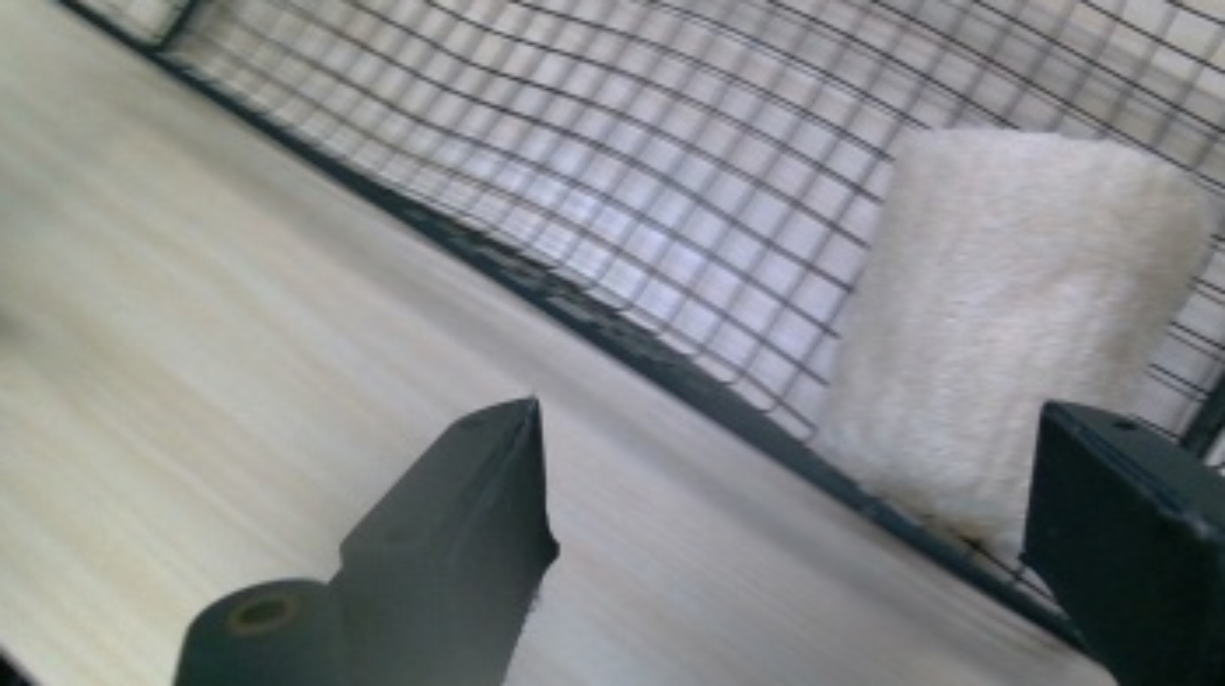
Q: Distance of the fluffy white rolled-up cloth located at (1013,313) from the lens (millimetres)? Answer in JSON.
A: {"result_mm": 143}
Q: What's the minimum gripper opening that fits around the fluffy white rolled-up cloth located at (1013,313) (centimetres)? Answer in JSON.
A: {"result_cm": 5.8}
